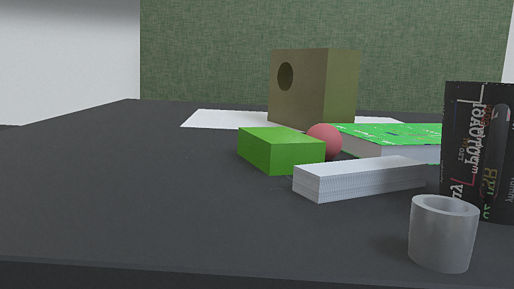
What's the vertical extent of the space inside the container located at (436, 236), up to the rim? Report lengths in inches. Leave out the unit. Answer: 1.1
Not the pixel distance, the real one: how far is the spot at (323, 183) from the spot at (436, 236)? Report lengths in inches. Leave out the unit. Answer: 4.1
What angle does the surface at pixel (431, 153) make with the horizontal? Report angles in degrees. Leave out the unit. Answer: 90
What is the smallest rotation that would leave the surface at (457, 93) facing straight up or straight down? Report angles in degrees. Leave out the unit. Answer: 88
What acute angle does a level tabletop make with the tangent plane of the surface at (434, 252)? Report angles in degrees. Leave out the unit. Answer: 87
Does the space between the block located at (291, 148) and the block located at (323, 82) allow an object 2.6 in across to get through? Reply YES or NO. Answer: YES
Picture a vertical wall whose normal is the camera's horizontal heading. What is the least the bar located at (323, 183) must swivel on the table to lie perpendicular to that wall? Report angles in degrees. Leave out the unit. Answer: 59
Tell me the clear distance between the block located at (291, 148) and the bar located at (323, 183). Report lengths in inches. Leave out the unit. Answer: 1.4
